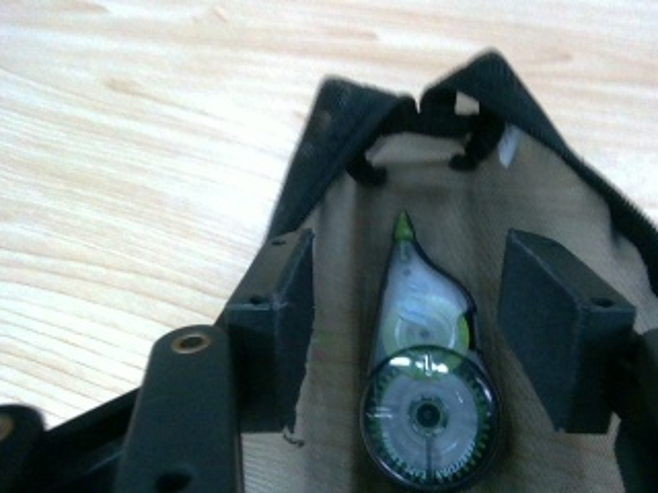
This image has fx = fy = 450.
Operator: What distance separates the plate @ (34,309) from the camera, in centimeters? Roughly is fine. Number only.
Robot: Not visible.
Operator: Give me the range from the camera to the black pouch @ (564,194). Use centimeters. Roughly is fine. Number only.
Robot: 18
Operator: Could you estimate how far point (541,138) is from the camera, in centimeters? Roughly is fine. Number only.
Robot: 12
Operator: how far point (325,337) from point (235,198)
Use centimeters. Roughly is fine. Number only.
Robot: 8
